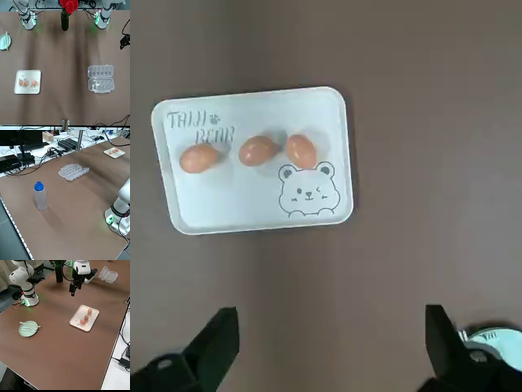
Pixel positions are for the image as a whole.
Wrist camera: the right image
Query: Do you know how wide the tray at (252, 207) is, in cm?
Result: about 22.2 cm
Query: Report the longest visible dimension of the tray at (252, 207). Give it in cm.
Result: about 31.3 cm
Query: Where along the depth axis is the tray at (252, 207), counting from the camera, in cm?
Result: about 53.4 cm
